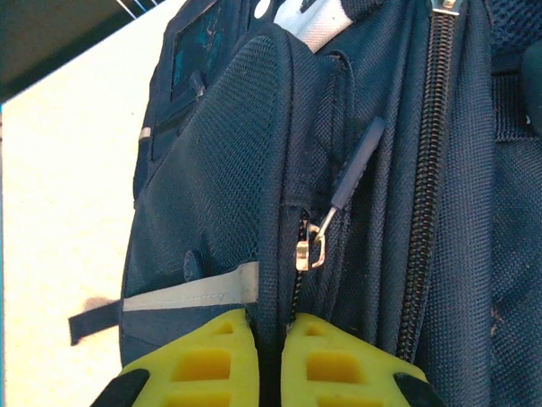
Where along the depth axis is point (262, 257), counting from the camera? 8.0 cm
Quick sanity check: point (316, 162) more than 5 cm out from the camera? yep
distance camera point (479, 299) 8.0 cm
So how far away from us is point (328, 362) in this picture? 7.0 cm
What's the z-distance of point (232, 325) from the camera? 8.1 cm
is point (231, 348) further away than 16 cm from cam nope
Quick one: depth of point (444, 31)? 8.8 cm
